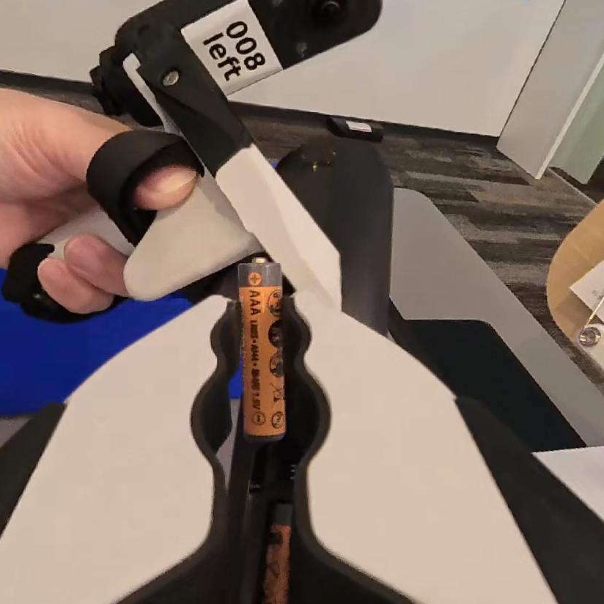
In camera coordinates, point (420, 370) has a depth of 10.4 cm.
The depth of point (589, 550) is 7.2 cm.
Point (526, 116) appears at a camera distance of 343.9 cm.
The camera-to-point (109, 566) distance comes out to 6.7 cm.
